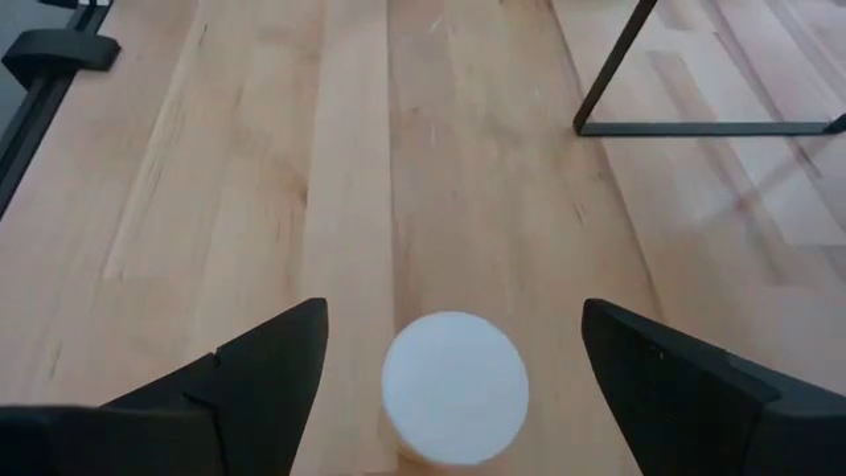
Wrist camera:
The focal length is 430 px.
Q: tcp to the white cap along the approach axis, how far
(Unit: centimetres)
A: 0.6 centimeters
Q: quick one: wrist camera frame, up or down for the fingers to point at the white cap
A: down
